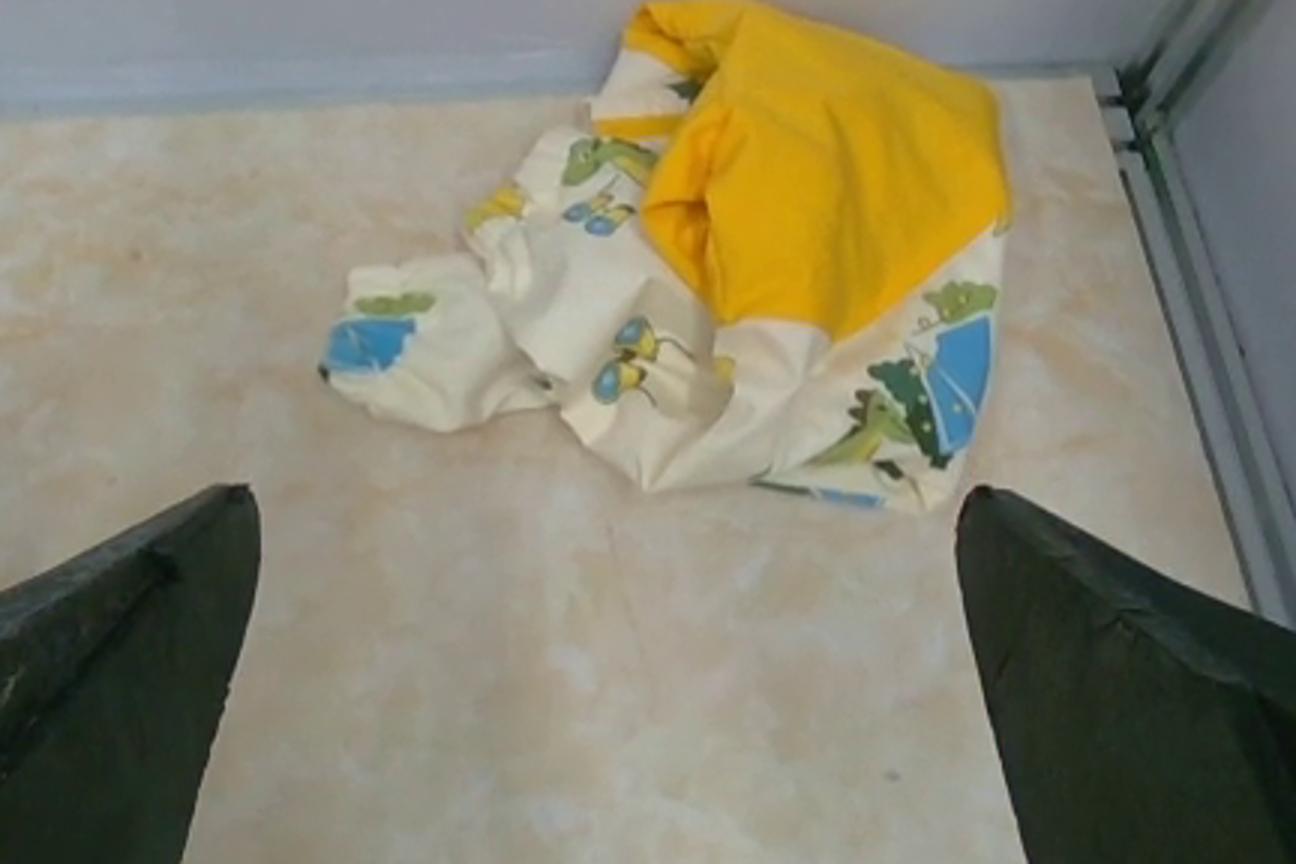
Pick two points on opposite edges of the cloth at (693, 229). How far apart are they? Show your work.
Real span ≈ 21.5 cm
Edge pixels: (629, 472), (754, 3)
Span in pixels = √((754 - 629)² + (472 - 3)²) = 485 px
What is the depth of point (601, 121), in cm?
56.1
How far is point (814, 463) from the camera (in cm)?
50.5
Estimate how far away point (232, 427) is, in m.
0.523
